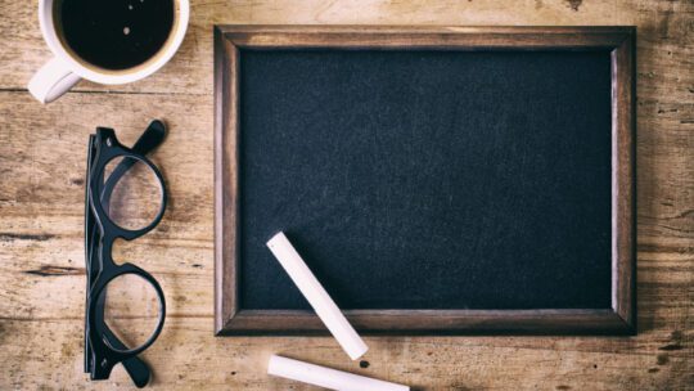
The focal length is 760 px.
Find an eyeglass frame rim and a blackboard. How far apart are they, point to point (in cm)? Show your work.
Eyeglass frame rim: pixel (106, 259), depth ≈ 42.3 cm
Blackboard: pixel (426, 180), depth ≈ 44.5 cm
Gap in the image plane ≈ 18.6 cm
Depth gap = 44.5 − 42.3 = 2.2 cm
Distance = √(gap in the image plane² + depth gap²) = √(18.6² + 2.2²) = 18.7 cm
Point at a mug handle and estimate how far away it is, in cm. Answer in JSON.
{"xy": [52, 81], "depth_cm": 40.9}
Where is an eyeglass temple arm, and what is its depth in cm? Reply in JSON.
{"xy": [139, 148], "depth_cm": 43.8}
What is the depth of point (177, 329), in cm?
44.9
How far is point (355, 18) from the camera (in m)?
0.44
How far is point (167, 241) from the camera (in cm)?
44.8
